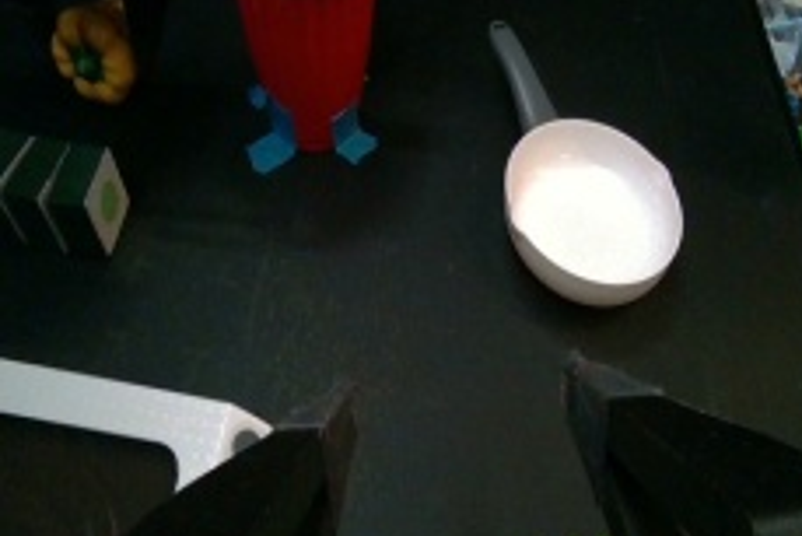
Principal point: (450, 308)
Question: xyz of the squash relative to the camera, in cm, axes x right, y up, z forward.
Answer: (-23.8, 13.1, 36.2)

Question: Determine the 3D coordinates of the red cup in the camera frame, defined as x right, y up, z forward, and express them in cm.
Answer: (-8.5, 12.4, 32.3)

